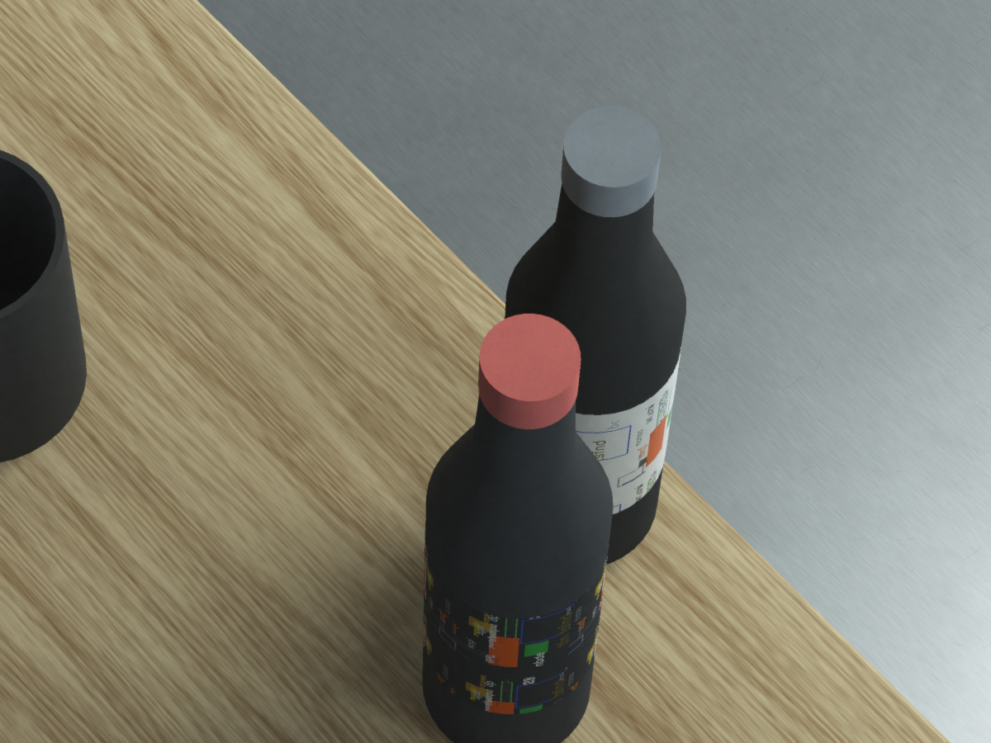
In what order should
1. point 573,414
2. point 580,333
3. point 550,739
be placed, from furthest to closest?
point 550,739 → point 580,333 → point 573,414

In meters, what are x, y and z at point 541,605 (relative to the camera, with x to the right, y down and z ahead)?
(0.015, 0.075, 1.065)

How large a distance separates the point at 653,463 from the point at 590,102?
104.2cm

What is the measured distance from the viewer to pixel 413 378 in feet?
4.090

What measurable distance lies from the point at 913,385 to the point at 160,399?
929 mm

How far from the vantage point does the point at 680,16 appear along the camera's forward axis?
2221mm

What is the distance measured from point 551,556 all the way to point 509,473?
4.1 cm

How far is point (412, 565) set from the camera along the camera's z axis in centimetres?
120.8

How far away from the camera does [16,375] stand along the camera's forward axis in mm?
1177

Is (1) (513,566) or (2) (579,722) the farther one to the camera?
(2) (579,722)

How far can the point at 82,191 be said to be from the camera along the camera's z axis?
128.4 centimetres

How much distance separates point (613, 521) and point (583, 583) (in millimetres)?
114

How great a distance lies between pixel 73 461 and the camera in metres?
1.225

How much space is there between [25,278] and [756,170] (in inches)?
38.79

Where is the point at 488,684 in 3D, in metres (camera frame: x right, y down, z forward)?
(-0.002, 0.105, 1.118)

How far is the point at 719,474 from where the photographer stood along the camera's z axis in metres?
2.050

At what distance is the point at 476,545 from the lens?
1044mm

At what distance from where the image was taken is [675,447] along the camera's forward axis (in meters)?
2.058

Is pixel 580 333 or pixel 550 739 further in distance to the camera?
pixel 550 739

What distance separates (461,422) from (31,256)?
0.170 meters

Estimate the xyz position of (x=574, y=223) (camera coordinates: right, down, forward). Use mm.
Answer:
(25, -46, 1042)

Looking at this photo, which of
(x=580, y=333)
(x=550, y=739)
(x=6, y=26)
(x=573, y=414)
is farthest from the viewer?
(x=6, y=26)

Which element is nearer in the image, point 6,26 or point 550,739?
point 550,739
